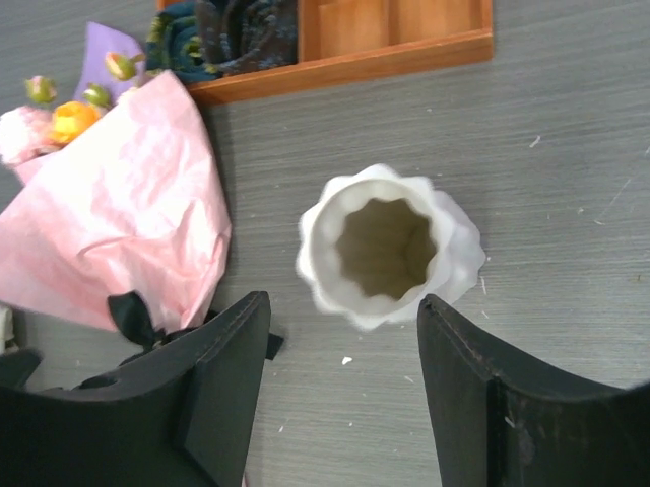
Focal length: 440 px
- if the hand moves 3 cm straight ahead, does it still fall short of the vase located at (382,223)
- Yes.
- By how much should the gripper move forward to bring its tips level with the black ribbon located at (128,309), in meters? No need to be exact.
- 0.12 m.
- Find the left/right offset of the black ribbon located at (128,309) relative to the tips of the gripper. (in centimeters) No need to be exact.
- Left by 19 cm.
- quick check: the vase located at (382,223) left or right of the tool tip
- Right.
